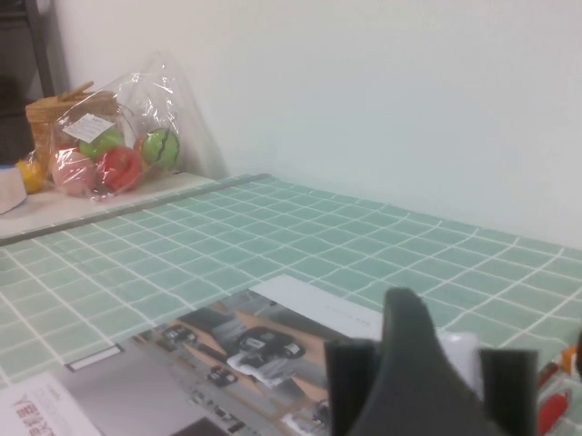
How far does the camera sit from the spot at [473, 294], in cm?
Estimated at 49.6 cm.
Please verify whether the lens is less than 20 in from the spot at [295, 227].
Nope.
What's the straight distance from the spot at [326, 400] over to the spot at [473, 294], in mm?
I get 207 mm.
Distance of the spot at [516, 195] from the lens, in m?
Roughly 0.623 m.
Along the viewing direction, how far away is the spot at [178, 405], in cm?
I'd say 36.1 cm.
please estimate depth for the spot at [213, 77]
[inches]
That's 38.8 in.
